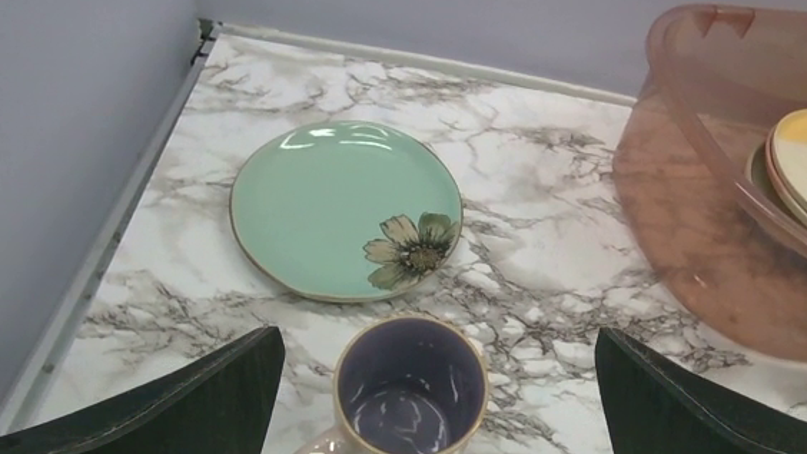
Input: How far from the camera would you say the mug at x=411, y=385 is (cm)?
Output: 37.7cm
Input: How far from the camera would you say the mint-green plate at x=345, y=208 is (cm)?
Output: 50.2cm
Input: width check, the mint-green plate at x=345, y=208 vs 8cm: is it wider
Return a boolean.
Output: true
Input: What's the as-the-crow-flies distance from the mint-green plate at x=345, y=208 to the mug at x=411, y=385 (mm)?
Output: 196mm
